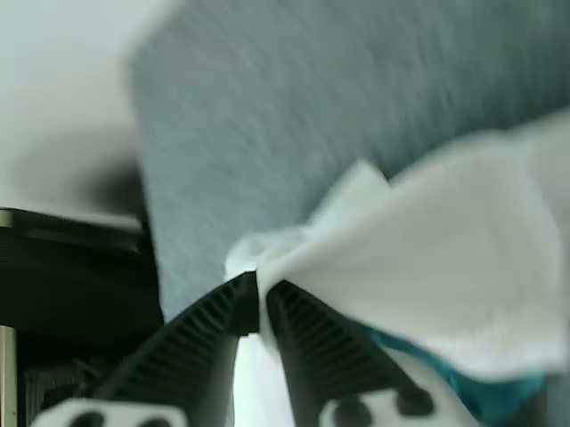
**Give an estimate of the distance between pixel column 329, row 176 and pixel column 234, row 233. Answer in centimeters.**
12.1

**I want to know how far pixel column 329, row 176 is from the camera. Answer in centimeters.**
32.8

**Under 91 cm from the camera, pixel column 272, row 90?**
yes

